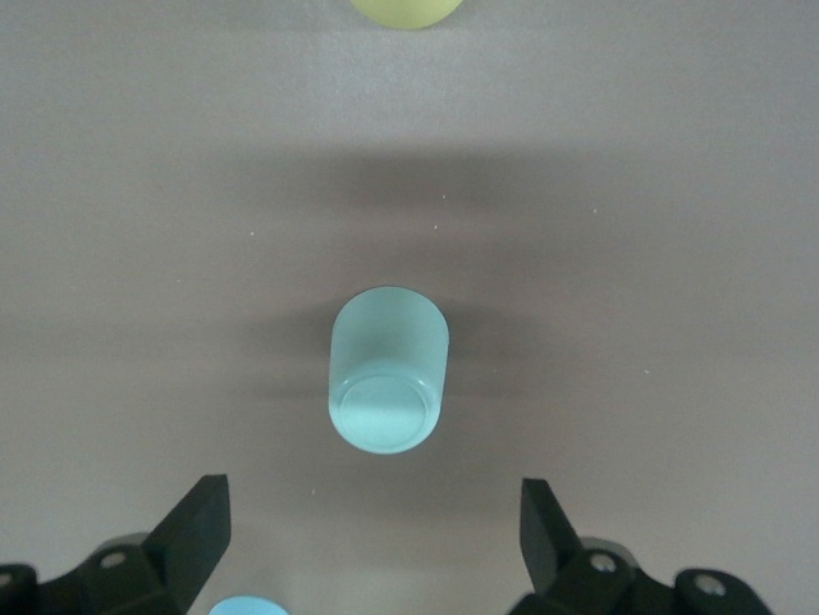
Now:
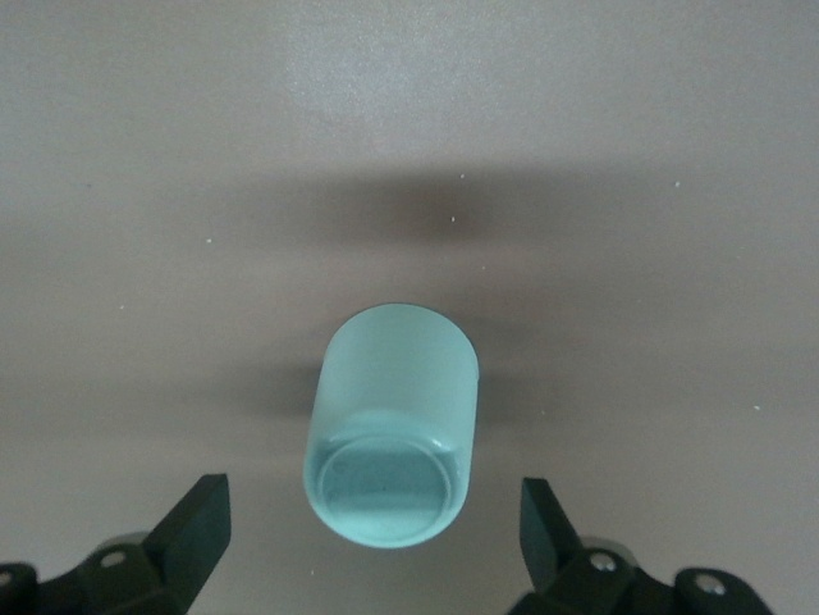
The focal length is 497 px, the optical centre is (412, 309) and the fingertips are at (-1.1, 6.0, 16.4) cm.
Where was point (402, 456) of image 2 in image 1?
[396, 389]
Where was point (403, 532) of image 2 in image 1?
[394, 440]
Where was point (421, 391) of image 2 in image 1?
[409, 349]
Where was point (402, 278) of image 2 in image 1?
[396, 267]
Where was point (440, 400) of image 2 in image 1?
[422, 355]
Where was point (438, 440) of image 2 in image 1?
[421, 380]
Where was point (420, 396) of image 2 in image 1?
[408, 352]
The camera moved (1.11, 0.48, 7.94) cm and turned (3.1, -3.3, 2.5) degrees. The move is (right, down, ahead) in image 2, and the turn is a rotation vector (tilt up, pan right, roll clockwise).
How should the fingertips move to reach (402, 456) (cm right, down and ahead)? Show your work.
Same point in image 1: (396, 389)
Lens distortion: small
Corrected for the turn = (396, 389) rotated by (-3.1, 3.3, -2.5) degrees = (429, 417)
Parallax in y = 417 - 456 = -39 px
Pixels from centre = 417 - 309 = 108 px
Depth = (focal length * move down - pixels from centre * move ahead) / parallax = (497 * 0.48 - 108 * 7.94) / (-39) = (238.56 - 857.52) / (-39) = -618.96 / (-39) = 15.9 cm
Right of the camera = (x - centre x) * depth / focal length = (402 - 412) * 15.9 / 497 = -0.3 cm
Down from the camera = (y - centre y) * depth / focal length = (456 - 309) * 15.9 / 497 = 4.7 cm
Offset = (right, down, depth) - fingertips = (-0.3, 4.7, 15.9) - (-1.1, 6.0, 16.4) = (0.8, -1.3, -0.5) cm
Between the fingers? maybe
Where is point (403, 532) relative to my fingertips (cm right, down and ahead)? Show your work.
Same point in image 1: (394, 440)
Lens distortion: small
Corrected for the turn = (394, 440) rotated by (-3.1, 3.3, -2.5) degrees = (429, 469)
Parallax in y = 469 - 532 = -63 px
Pixels from centre = 469 - 309 = 160 px
Depth = (focal length * move down - pixels from centre * move ahead) / parallax = (497 * 0.48 - 160 * 7.94) / (-63) = (238.56 - 1270.4) / (-63) = -1031.84 / (-63) = 16.4 cm
Right of the camera = (x - centre x) * depth / focal length = (403 - 412) * 16.4 / 497 = -0.3 cm
Down from the camera = (y - centre y) * depth / focal length = (532 - 309) * 16.4 / 497 = 7.4 cm
Offset = (right, down, depth) - fingertips = (-0.3, 7.4, 16.4) - (-1.1, 6.0, 16.4) = (0.8, 1.4, 0.0) cm
Between the fingers? maybe
